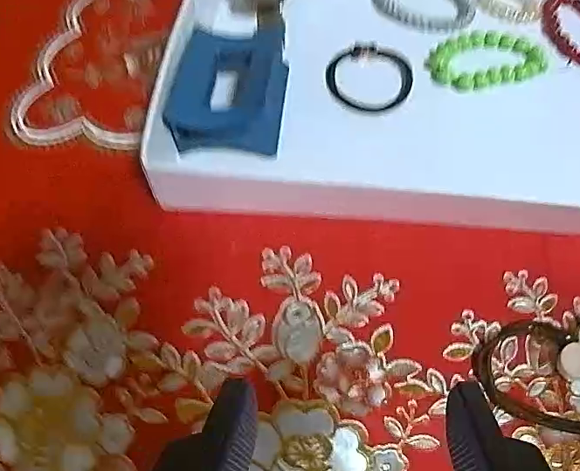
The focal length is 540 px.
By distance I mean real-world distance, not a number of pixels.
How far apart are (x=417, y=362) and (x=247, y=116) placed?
12.6 cm

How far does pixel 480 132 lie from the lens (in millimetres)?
256

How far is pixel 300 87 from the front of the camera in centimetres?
27.0

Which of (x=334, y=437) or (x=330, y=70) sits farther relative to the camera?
(x=330, y=70)

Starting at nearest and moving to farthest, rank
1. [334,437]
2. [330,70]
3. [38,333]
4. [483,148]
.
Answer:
[334,437]
[38,333]
[483,148]
[330,70]

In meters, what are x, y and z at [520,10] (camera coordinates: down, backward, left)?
(-0.151, -0.308, -0.146)

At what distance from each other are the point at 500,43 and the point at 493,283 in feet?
0.508

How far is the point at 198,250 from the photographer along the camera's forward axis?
228mm

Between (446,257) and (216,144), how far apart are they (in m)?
0.116

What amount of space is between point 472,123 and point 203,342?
0.169m

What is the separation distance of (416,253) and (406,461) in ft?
0.289

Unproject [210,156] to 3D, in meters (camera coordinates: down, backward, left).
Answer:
(-0.037, -0.249, 0.038)

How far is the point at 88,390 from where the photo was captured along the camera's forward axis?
198 millimetres

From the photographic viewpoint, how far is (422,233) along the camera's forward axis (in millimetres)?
230

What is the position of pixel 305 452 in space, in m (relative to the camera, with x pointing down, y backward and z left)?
(0.079, -0.186, -0.004)

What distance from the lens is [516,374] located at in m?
0.198

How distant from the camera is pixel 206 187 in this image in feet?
0.713

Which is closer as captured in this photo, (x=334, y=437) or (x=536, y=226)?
(x=334, y=437)

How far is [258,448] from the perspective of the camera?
0.187m

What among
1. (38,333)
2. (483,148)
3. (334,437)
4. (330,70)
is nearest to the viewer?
(334,437)

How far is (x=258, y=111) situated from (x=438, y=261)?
0.102 m

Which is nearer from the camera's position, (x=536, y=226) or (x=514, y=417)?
(x=514, y=417)

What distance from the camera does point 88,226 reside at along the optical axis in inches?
9.23
